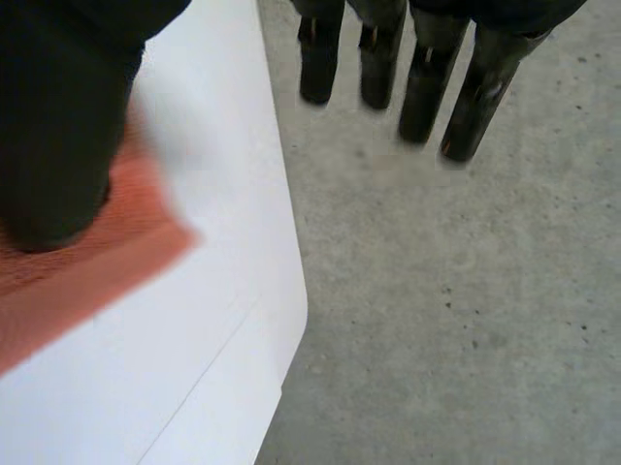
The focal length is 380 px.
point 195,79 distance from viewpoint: 30.5 cm
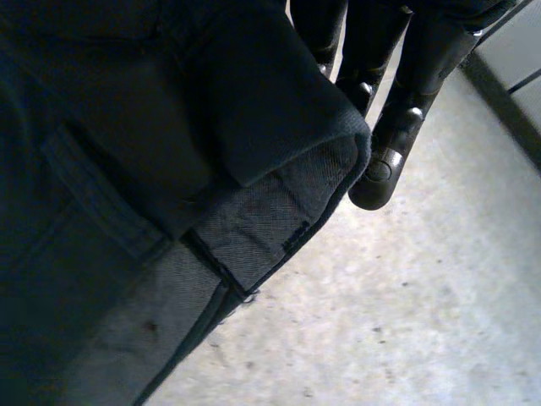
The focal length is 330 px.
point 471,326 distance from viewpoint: 73.8 cm
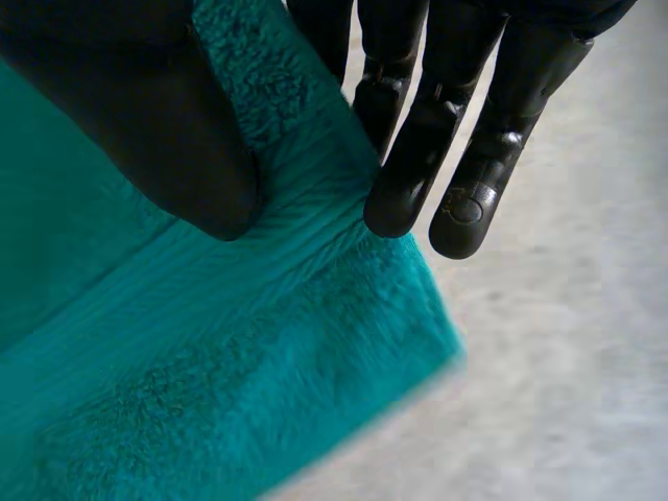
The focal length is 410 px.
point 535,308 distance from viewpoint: 53.1 cm
